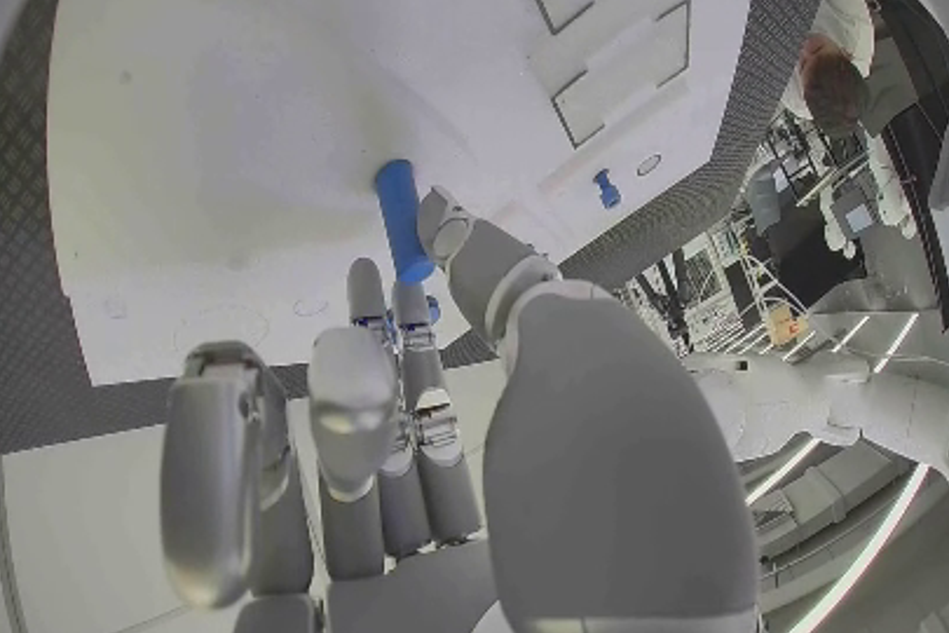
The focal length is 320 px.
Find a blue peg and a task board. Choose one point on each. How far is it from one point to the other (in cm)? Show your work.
Blue peg: at (401, 219), depth ≈ 11.1 cm
Task board: at (242, 101), depth ≈ 6.7 cm
Offset in the image plane ≈ 4.7 cm
Depth offset = 11.1 − 6.7 = 4.4 cm
Straight-line distance = √(offset in the image plane² + depth offset²) = √(4.7² + 4.4²) = 6.4 cm
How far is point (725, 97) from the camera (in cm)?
17.0
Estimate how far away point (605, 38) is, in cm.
9.2
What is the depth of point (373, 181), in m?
0.12
